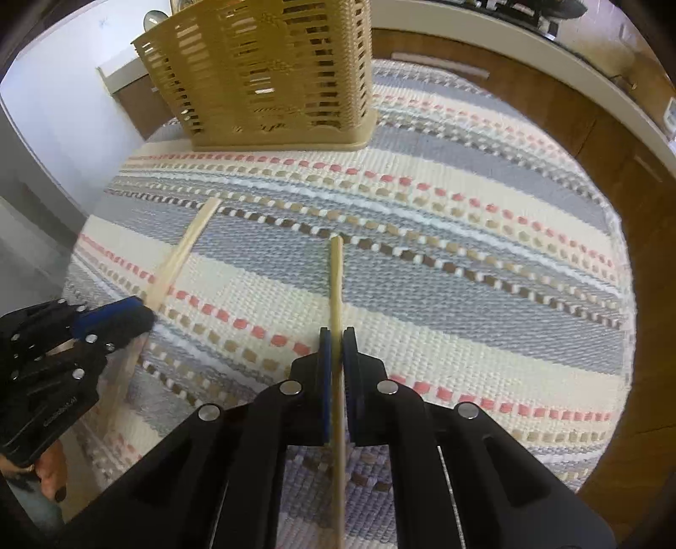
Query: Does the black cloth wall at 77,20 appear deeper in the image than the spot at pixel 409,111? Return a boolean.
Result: not in frame
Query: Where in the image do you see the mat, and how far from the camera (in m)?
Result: 465,254, 0.145 m
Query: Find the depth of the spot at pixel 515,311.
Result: 0.127 m
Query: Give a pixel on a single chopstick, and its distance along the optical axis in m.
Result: 336,279, 0.146 m
